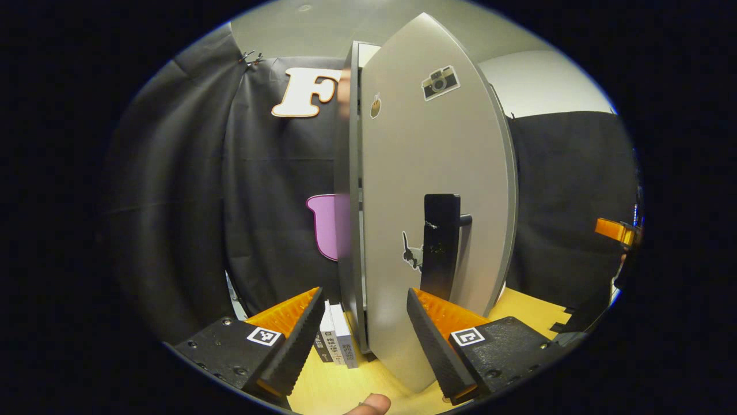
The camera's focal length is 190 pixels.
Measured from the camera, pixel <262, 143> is 571 mm away.
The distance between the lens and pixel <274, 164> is 599 mm.
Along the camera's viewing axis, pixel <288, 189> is 627 mm out.
